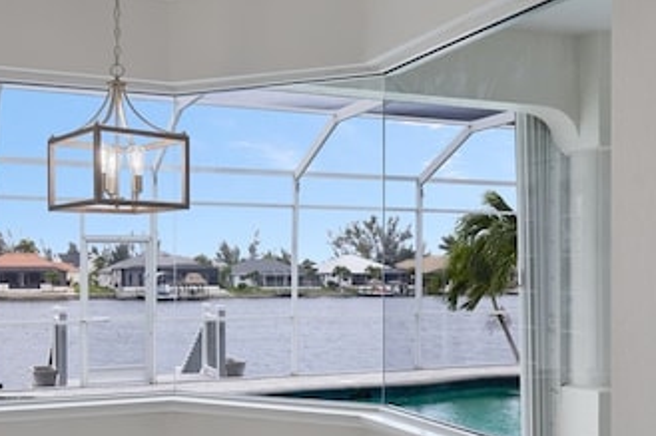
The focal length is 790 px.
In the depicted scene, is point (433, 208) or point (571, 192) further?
point (433, 208)

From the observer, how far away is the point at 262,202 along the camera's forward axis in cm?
419

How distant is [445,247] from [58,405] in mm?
2039

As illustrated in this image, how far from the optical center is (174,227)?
165 inches

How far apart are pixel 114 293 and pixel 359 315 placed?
1.31m

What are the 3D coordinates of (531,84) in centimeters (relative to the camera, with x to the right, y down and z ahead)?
(73, -48, 301)

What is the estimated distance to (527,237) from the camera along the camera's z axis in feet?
9.87

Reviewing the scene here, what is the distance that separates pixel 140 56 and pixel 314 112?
3.08ft

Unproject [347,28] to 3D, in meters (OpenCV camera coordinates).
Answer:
(0.08, -0.90, 3.85)

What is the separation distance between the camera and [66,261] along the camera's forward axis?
4.02 metres

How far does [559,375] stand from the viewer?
9.31 feet

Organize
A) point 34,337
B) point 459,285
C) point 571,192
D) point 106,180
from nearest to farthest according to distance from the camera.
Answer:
point 106,180 < point 571,192 < point 459,285 < point 34,337

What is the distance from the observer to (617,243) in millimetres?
2514

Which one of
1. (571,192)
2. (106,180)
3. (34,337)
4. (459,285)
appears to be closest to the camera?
(106,180)

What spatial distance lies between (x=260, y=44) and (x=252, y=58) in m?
0.08

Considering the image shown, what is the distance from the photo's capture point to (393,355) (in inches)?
146

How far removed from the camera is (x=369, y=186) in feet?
13.0

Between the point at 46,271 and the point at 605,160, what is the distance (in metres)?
2.74

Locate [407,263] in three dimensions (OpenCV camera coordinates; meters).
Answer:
(0.36, 0.21, 3.66)

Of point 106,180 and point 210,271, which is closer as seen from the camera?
point 106,180

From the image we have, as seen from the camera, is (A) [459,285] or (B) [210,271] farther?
(B) [210,271]

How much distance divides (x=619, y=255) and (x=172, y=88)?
249 cm

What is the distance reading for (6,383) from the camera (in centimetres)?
384
